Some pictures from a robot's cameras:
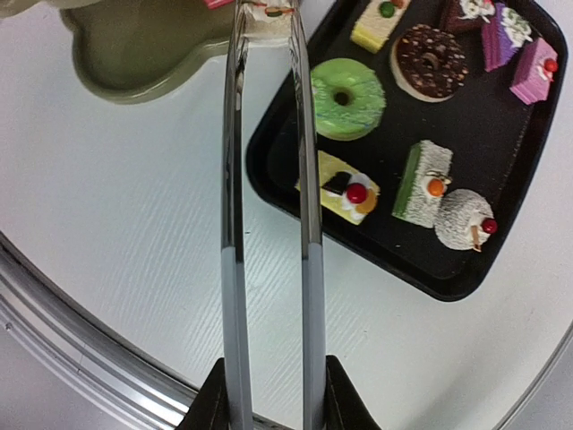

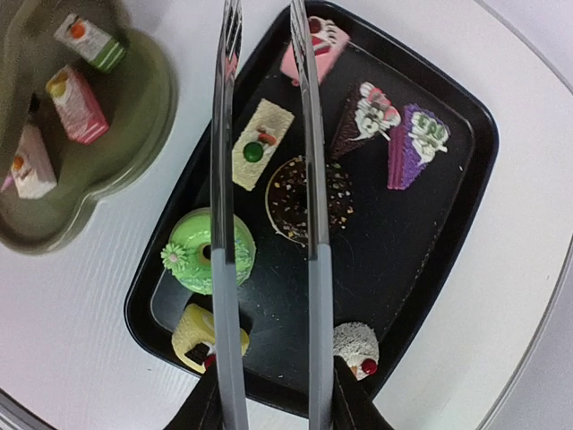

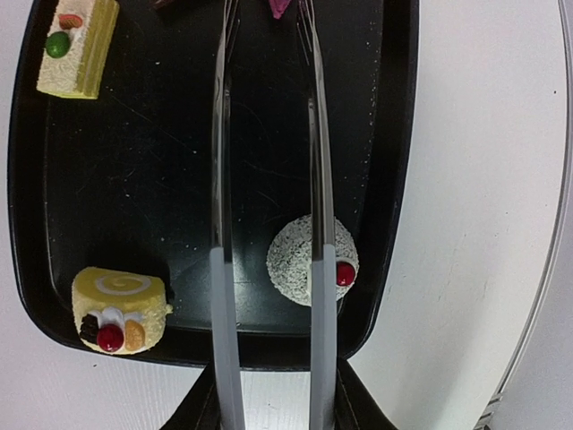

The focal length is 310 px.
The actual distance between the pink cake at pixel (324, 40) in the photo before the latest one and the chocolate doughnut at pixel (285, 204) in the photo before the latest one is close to 125 millimetres.
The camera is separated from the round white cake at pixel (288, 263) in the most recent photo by 166 millimetres.
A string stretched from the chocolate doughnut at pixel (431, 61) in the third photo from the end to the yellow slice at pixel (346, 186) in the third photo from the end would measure 139 millimetres.
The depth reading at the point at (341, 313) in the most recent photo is 204 millimetres.
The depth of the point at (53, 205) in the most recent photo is 166 millimetres.
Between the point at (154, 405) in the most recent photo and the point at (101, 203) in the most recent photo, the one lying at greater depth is the point at (154, 405) in the most recent photo.
